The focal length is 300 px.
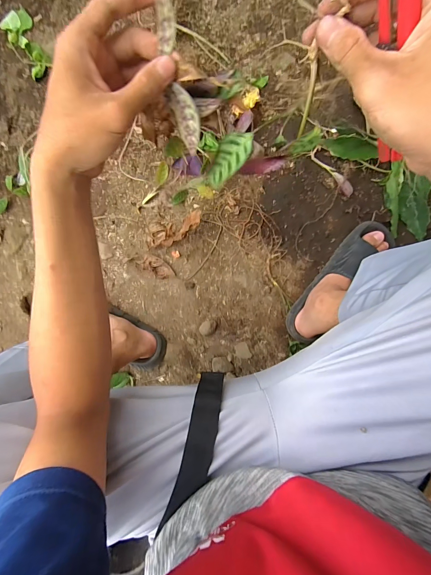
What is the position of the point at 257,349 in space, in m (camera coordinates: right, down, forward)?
(0.093, 0.137, 0.667)

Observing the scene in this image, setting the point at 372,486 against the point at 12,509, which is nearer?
the point at 12,509

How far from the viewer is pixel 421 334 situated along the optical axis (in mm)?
281

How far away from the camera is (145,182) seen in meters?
0.650

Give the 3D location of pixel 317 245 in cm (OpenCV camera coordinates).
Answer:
(21.8, -9.1, 63.9)

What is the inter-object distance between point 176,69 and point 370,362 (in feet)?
1.057

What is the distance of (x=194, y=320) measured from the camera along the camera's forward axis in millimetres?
667

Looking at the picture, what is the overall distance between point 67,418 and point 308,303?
464 millimetres

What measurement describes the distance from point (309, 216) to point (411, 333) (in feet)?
1.296

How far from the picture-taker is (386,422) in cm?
30.1

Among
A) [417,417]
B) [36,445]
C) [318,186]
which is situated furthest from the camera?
[318,186]

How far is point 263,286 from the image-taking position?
25.71 inches

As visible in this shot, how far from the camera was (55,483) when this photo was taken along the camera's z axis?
221mm

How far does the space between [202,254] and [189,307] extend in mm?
122

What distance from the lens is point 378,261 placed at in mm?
489

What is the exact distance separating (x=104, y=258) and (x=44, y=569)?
1.880 feet

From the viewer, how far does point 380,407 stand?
0.993 feet

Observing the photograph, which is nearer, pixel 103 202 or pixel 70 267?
pixel 70 267

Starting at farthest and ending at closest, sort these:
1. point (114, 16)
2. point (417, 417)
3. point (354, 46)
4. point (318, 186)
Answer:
1. point (318, 186)
2. point (417, 417)
3. point (114, 16)
4. point (354, 46)

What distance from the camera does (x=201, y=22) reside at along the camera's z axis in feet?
2.052

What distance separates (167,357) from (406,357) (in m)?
0.485

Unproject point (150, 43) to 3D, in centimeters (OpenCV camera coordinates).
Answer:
(-5.2, -19.5, 23.1)

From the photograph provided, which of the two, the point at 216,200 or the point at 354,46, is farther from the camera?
the point at 216,200
